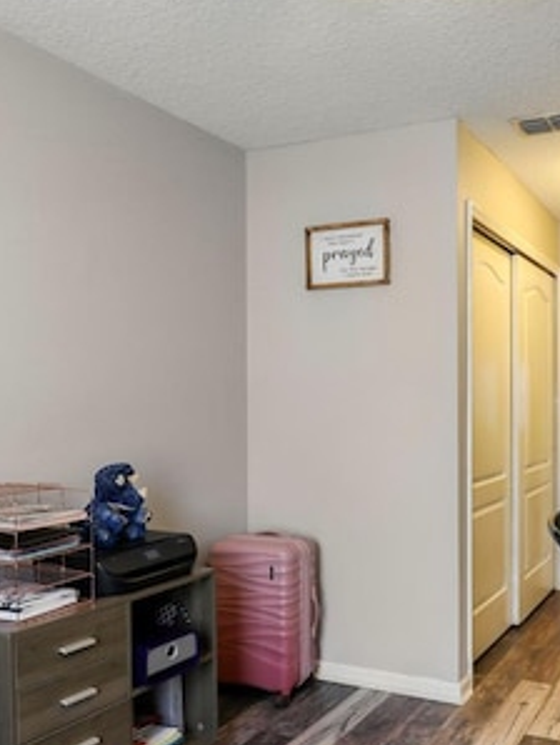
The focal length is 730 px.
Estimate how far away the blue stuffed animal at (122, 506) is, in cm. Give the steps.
Opposite edges: (118, 462), (118, 548)
Actual size: about 28.3 cm
Apparent size = 548 - 462 = 86 px
Depth = focal length * actual size / apparent size = 730 * 28.3 / 86 = 240.2 cm
